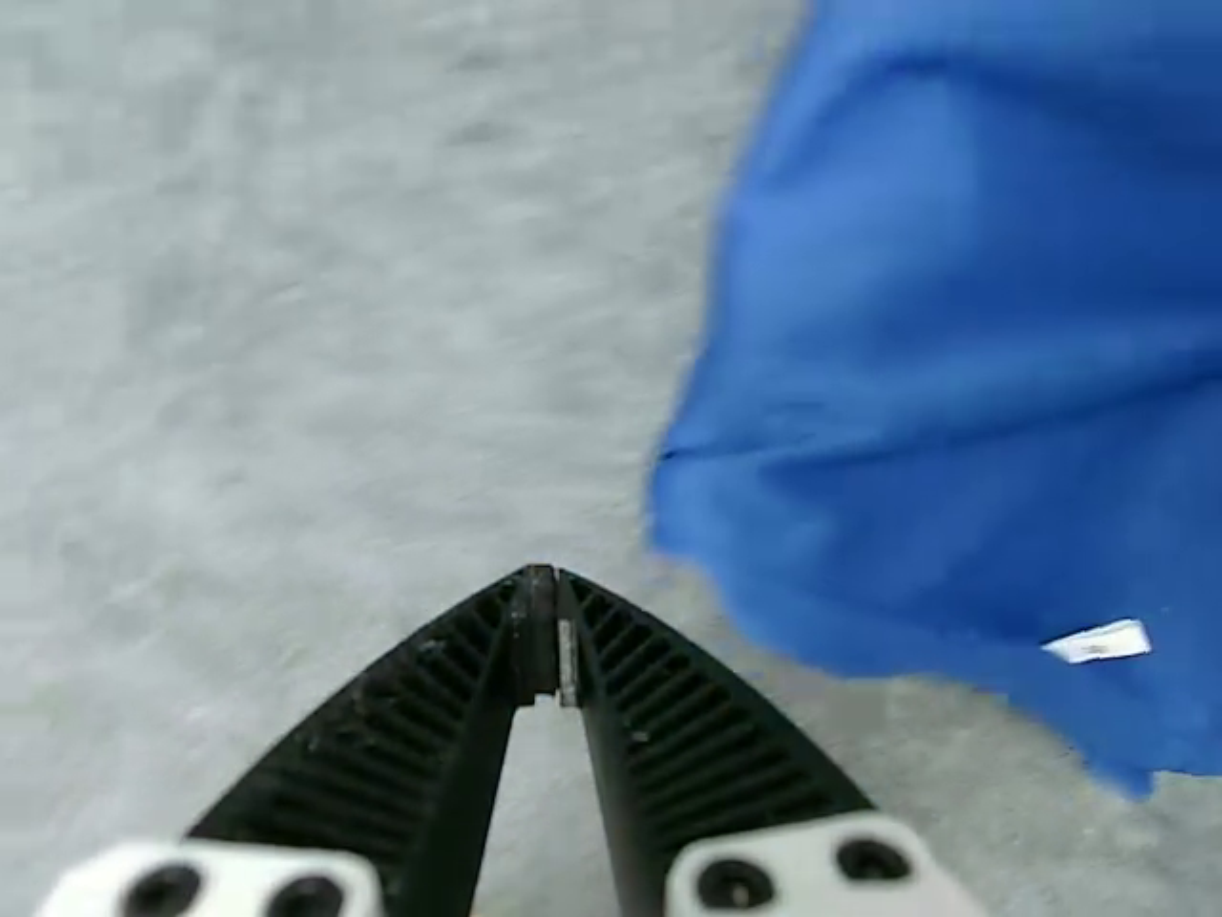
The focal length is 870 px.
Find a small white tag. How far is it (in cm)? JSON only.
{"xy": [1095, 646], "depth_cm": 21.7}
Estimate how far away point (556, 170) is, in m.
0.183
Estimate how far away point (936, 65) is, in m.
0.174
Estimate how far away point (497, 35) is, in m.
0.174
